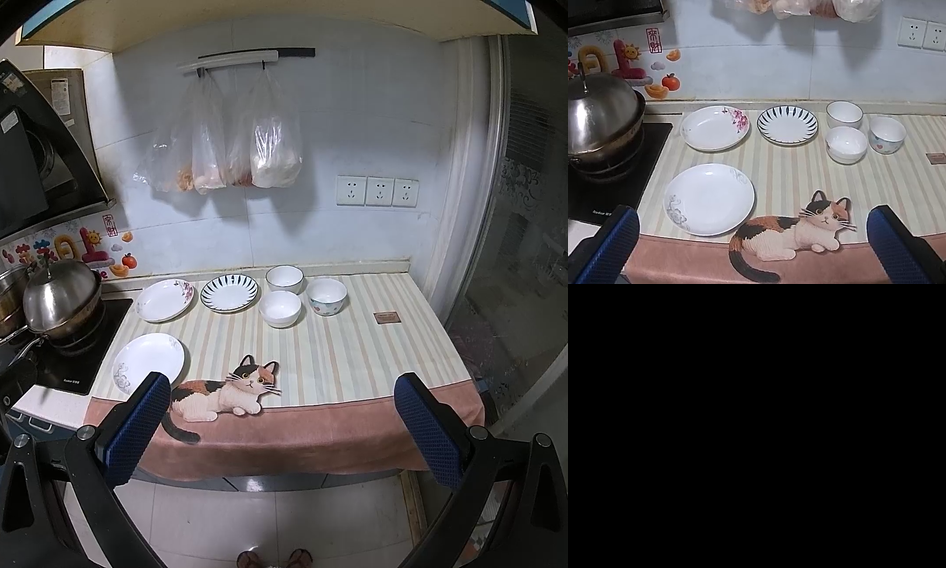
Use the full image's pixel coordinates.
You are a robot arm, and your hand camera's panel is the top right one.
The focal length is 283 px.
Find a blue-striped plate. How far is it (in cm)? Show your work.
Position in the image: (787, 125)
Endpoints: (757, 126), (818, 126)
Span in the image = 818 - 757 = 61 px
Physical span: about 19.7 cm
Distance = focal length * physical span / span in the image = 283 * 19.7 / 61 = 91.4 cm
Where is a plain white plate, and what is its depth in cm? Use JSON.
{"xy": [709, 198], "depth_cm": 69.8}
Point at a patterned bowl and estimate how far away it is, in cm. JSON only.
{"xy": [887, 134], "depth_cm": 80.9}
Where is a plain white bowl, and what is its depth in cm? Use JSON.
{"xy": [846, 144], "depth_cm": 79.8}
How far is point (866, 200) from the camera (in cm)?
66.9
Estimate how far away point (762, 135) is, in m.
0.879
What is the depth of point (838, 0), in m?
0.613
